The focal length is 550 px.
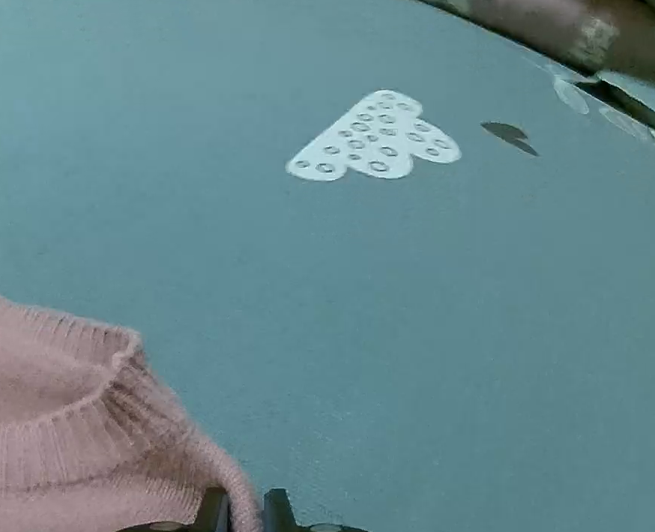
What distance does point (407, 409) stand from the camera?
0.593 ft

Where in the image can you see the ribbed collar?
(27,452)

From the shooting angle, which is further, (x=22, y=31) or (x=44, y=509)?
(x=22, y=31)

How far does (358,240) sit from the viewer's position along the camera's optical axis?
237mm

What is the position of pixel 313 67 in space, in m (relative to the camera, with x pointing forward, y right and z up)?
(0.366, -0.006, 0.136)

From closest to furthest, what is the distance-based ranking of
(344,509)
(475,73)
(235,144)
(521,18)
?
(344,509)
(235,144)
(475,73)
(521,18)

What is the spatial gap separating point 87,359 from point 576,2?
0.596 meters

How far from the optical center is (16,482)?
0.404 ft

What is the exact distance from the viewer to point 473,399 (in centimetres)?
19.0

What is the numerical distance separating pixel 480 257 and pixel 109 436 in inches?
6.99

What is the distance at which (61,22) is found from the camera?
380mm

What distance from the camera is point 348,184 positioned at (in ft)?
0.875

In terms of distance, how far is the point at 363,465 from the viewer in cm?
16.2

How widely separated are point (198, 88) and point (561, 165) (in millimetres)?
231

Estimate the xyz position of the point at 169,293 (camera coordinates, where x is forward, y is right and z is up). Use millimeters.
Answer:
(195, -56, -9)

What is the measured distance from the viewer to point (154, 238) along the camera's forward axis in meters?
0.214

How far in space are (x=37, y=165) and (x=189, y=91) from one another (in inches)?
4.16

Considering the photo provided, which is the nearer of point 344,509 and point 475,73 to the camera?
point 344,509
